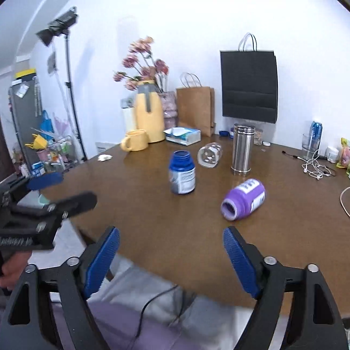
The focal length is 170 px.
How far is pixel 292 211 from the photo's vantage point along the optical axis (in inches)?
12.28

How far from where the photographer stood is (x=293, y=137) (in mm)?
656

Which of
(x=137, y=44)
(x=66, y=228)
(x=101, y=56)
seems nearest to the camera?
(x=137, y=44)

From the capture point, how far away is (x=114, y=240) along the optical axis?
100 millimetres

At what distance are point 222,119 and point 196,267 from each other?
771mm

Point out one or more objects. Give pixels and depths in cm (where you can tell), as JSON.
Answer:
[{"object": "purple cup", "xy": [245, 199], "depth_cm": 28.9}, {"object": "brown table", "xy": [163, 215], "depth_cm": 34.4}, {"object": "steel tumbler", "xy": [241, 147], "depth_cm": 42.5}, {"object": "clear glass cup", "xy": [210, 155]}, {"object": "upright blue bottle", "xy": [182, 173], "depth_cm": 37.5}, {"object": "yellow mug", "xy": [134, 139], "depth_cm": 67.9}]

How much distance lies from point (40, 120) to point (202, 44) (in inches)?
105.57

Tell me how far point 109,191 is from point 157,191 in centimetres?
14.2

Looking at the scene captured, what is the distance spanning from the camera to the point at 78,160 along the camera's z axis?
1865 millimetres

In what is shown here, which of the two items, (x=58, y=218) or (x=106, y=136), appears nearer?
(x=58, y=218)

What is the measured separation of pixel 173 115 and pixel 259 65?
531mm

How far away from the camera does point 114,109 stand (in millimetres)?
1148

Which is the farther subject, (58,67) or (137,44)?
(58,67)

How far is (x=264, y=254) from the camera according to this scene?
0.23m

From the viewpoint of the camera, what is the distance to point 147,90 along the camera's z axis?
0.64 m

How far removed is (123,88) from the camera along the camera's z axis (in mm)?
1017

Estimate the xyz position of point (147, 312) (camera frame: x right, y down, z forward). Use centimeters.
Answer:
(-5.2, 26.6, 23.5)

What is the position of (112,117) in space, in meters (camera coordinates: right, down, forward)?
(-0.493, -0.464, 1.204)
